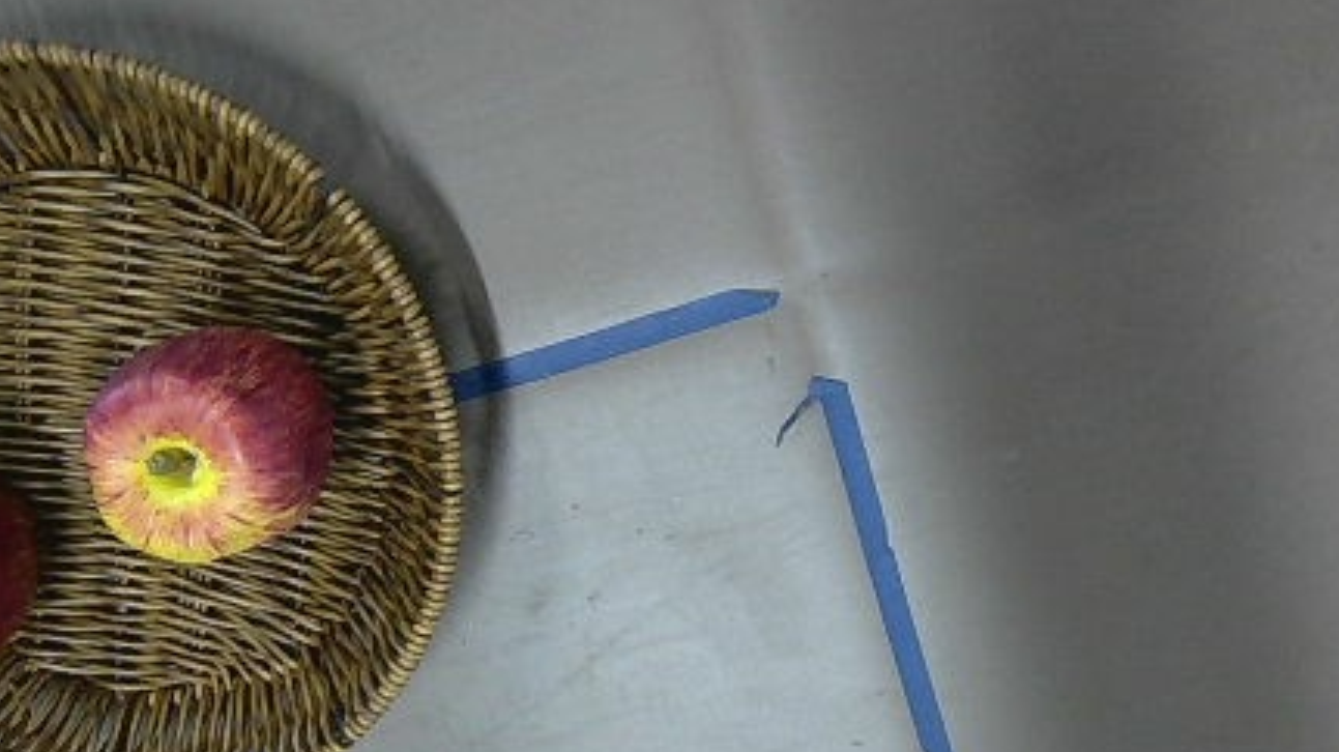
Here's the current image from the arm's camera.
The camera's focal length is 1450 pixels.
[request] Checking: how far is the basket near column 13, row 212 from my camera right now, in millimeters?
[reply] 463 mm
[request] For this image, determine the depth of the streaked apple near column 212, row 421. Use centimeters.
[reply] 41.0 cm
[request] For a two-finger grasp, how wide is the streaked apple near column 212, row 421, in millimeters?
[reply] 69 mm
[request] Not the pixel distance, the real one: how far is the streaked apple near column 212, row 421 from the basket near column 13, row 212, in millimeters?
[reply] 123 mm
